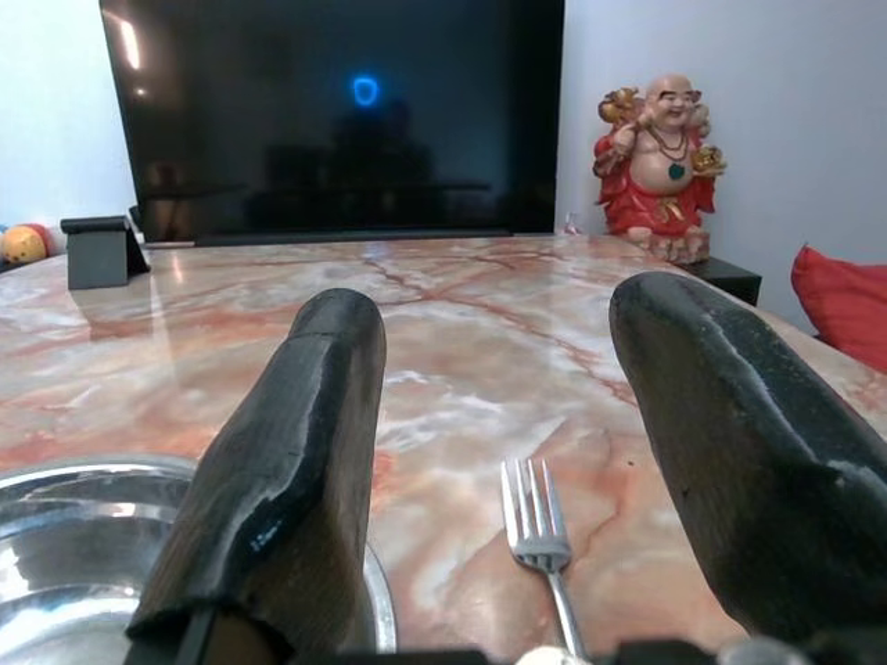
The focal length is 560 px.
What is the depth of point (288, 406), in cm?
6.4
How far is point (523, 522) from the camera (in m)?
0.237
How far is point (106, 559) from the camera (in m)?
0.183
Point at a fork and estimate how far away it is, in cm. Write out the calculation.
Position in the image: (534, 527)
Edges: (522, 565), (570, 555)
Apparent size = sqrt((570 - 522)**2 + (565 - 555)**2) = 49 px
Physical size ~ 1.9 cm
Distance = focal length * physical size / apparent size = 560 * 1.9 / 49 = 21.7 cm
